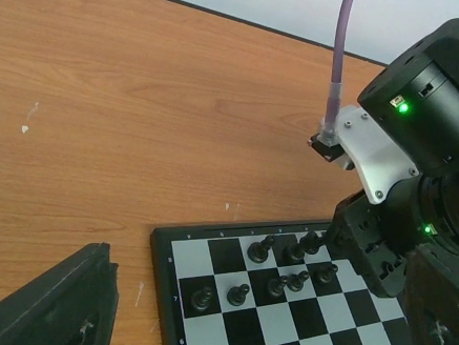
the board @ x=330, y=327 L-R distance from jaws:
Right 6 centimetres
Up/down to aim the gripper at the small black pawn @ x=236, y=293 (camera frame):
Down
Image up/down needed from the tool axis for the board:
Down
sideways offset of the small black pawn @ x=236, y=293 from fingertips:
Left 2 centimetres
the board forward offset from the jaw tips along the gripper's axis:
18 centimetres
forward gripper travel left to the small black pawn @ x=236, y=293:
18 centimetres
